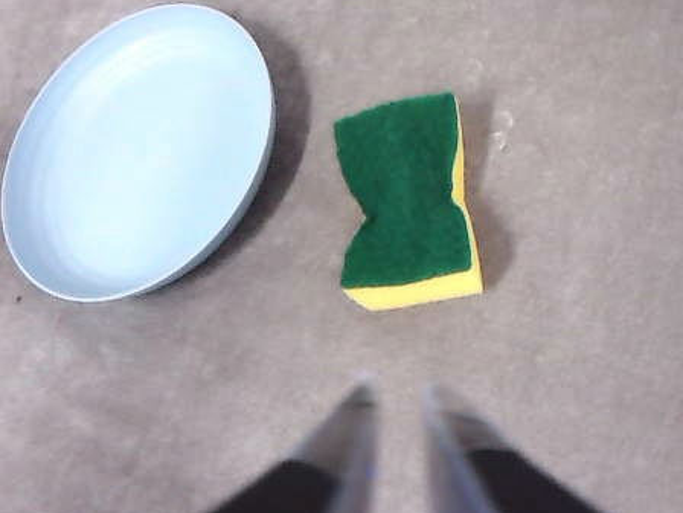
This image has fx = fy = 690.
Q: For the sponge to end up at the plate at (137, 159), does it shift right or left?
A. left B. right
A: A
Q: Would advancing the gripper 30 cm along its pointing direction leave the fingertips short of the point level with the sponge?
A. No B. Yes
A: A
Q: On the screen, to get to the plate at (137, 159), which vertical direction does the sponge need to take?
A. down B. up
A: B
